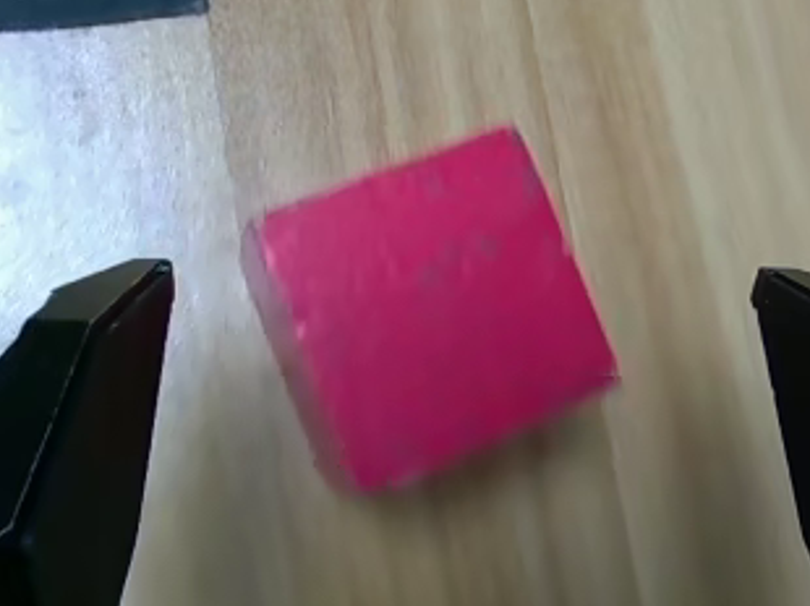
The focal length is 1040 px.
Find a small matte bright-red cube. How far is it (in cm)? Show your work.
Position in the image: (432, 304)
Edge pixels: (371, 172), (485, 453)
Size in the image = sqrt((485 - 371)**2 + (453 - 172)**2) = 303 px
Real size ~ 4.0 cm
Depth = focal length * real size / size in the image = 1040 * 4.0 / 303 = 13.7 cm
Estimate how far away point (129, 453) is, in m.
0.106
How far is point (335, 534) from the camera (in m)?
0.167
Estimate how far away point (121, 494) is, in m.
0.102
